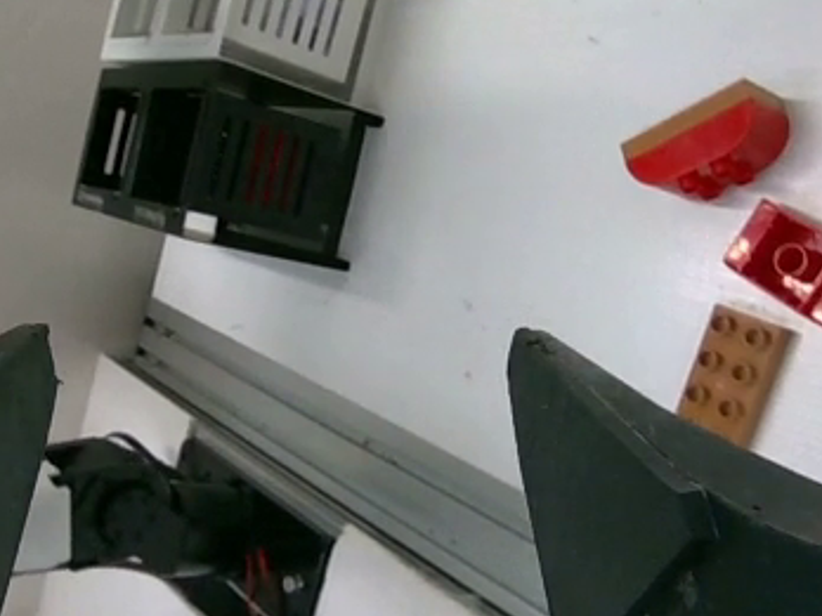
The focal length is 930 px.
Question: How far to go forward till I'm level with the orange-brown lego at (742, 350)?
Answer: 0.130 meters.

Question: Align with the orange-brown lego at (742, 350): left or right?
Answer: The orange-brown lego at (742, 350)? right.

